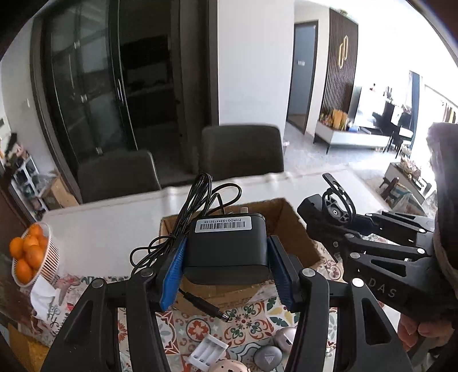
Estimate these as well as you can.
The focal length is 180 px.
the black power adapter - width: 1.9 inches
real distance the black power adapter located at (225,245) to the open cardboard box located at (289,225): 10.0 inches
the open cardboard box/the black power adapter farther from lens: the open cardboard box
